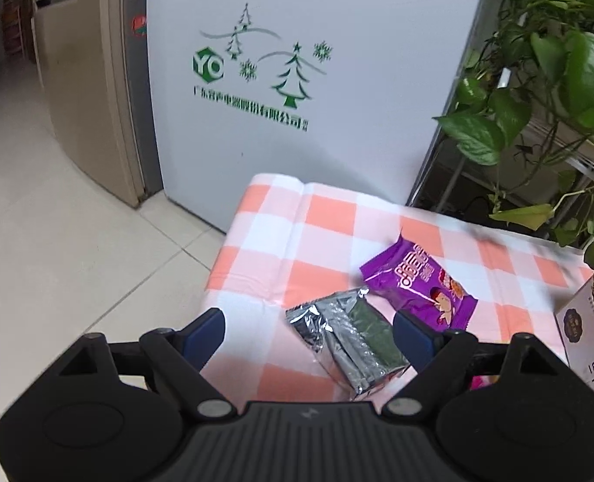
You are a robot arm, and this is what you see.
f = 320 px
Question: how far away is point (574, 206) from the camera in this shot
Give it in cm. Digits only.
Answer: 43.9

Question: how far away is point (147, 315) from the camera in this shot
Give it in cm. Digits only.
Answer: 55.3

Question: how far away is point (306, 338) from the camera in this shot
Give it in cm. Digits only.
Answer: 23.7

